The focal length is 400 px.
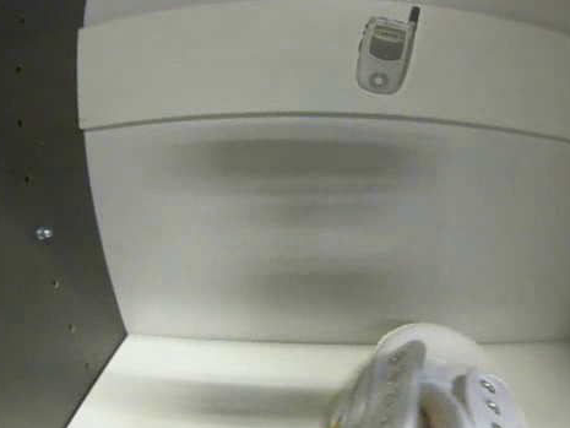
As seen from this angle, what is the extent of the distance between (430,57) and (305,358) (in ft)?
0.687

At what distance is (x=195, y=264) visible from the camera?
0.235 meters

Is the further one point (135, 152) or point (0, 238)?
point (135, 152)

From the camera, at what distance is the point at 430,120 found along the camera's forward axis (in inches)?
7.55

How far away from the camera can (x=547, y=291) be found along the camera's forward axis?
0.217m

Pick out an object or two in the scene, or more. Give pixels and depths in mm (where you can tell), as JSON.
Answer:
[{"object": "lit floor", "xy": [172, 422], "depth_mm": 175}, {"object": "white shoe", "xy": [423, 416]}, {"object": "small silver flip phone", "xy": [386, 52], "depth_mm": 183}, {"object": "shelf", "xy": [221, 72], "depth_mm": 195}]

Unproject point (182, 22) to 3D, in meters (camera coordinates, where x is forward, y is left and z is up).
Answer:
(0.187, 0.056, 0.119)

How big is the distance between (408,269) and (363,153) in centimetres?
8.1

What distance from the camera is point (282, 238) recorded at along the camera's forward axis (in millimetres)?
223

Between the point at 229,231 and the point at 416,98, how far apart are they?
0.421ft

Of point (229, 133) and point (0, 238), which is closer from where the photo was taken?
point (0, 238)

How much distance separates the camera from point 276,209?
0.217 metres

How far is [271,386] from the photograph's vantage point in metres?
0.205

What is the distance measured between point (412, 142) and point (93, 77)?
17.9 cm

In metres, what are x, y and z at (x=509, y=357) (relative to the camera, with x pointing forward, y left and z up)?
(0.219, -0.148, -0.104)

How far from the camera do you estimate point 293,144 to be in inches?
8.05

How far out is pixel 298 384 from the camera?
0.678 feet
